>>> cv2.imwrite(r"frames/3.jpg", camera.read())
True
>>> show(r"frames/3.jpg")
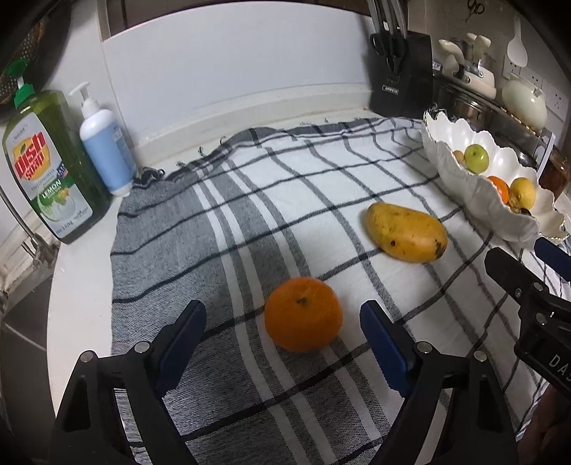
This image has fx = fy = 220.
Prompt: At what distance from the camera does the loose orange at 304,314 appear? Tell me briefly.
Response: The loose orange at 304,314 sits about 112 millimeters away.

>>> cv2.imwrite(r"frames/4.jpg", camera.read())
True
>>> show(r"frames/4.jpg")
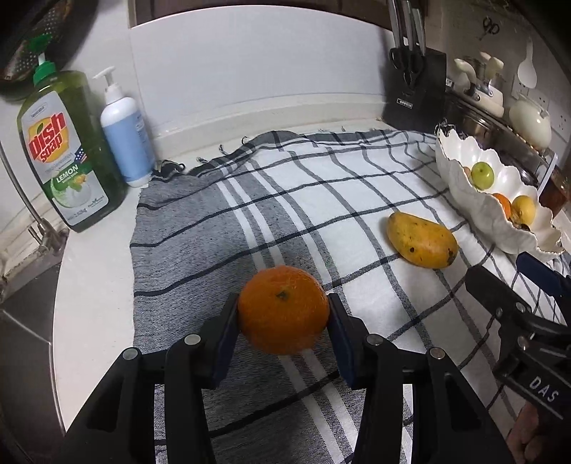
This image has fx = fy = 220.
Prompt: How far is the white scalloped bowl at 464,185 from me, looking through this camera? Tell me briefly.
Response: It's about 185 millimeters away.

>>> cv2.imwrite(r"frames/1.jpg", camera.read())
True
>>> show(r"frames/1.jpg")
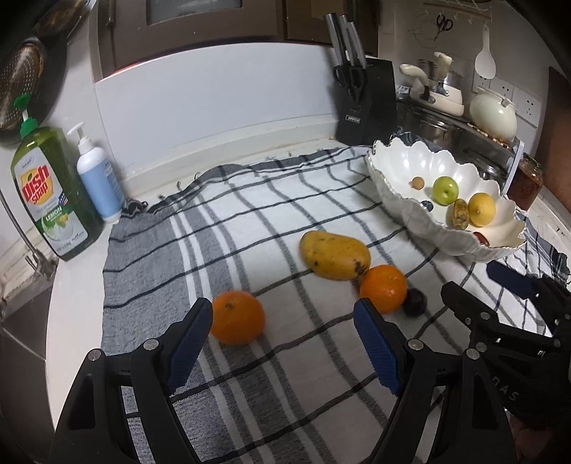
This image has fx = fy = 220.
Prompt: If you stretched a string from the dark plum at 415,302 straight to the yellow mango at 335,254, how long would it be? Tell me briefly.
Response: About 89 millimeters apart.

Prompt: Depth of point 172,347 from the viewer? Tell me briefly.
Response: Somewhere near 69 millimeters.

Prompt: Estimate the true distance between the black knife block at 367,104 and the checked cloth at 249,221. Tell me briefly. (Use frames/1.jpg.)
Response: Best guess: 370 millimeters.

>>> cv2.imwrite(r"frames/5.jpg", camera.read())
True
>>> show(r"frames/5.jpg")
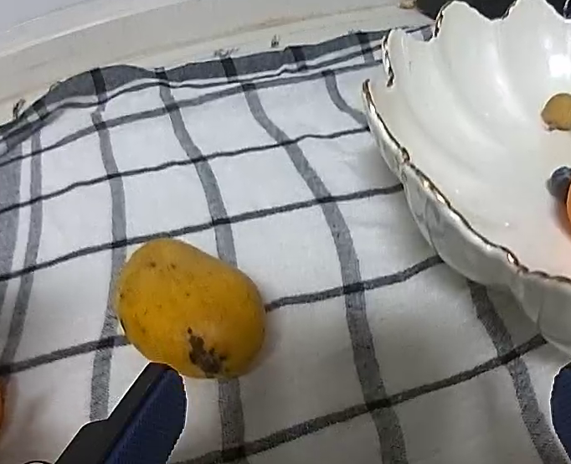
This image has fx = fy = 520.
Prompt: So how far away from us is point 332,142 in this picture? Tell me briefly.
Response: I'd estimate 303 millimeters.

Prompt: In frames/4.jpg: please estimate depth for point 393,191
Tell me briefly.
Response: About 253 millimeters from the camera.

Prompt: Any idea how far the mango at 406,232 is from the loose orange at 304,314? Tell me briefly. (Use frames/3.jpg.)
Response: Roughly 102 millimeters in a straight line.

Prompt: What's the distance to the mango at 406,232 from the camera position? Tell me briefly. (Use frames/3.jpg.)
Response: Looks like 149 millimeters.

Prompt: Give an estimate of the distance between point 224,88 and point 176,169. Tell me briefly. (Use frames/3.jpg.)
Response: Around 162 millimeters, point to point.

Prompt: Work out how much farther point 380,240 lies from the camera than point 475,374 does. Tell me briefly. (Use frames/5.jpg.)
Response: Point 380,240 sits 59 millimeters further back.

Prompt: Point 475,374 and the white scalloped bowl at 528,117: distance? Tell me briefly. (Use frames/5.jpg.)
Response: ~180 millimeters

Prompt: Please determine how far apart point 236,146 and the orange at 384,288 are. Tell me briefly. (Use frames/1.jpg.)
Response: 384 millimeters or so.

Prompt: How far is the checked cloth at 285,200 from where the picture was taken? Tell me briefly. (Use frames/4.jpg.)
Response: I'd estimate 238 millimeters.

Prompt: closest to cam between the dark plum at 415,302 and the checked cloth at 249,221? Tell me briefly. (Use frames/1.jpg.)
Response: The dark plum.

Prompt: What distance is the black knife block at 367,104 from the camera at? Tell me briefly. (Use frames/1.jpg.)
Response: Somewhere near 383 millimeters.

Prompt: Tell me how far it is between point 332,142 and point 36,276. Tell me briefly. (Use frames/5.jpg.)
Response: 184 millimeters

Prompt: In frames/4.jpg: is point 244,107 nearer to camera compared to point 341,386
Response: no

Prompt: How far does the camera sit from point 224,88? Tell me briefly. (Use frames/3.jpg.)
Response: About 296 millimeters from the camera.

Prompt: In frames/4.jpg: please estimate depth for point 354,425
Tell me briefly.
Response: Roughly 102 millimeters.

